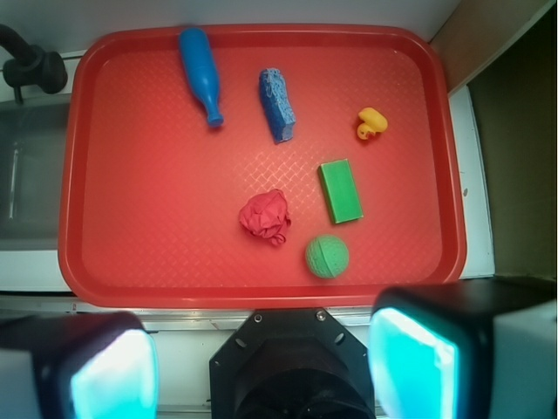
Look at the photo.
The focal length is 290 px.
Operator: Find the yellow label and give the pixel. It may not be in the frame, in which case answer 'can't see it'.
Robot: can't see it
